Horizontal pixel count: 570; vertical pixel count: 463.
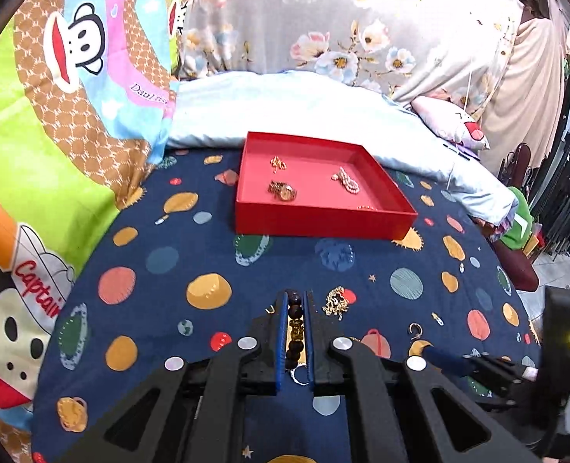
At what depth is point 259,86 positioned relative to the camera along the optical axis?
2.784 feet

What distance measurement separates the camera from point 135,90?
0.419 m

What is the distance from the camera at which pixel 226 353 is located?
72 millimetres

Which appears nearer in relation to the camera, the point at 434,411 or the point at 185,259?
the point at 434,411

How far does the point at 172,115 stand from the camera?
47.0 cm

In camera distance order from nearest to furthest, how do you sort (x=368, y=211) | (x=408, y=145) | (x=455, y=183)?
(x=368, y=211)
(x=455, y=183)
(x=408, y=145)

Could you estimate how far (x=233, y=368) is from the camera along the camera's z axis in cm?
6.5

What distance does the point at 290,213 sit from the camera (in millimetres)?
274

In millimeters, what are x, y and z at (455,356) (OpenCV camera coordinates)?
(154, 114, 154)

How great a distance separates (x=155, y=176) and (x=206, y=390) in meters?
0.401

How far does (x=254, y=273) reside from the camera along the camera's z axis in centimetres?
25.1

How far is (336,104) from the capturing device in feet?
2.693

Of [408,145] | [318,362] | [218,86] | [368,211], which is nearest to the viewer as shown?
[318,362]

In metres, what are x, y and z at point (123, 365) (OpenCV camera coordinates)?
(-0.142, 0.115, 0.148)

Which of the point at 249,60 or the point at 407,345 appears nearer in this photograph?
the point at 407,345

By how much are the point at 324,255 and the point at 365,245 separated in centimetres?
6.5

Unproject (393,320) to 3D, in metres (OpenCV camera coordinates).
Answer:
(0.116, 0.096, 0.227)

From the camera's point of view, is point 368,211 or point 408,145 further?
point 408,145

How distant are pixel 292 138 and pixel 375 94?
953mm

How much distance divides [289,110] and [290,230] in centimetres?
48.1

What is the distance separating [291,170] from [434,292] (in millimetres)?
312

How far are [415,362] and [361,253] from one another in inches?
9.43

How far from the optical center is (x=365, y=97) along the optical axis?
1.007 meters
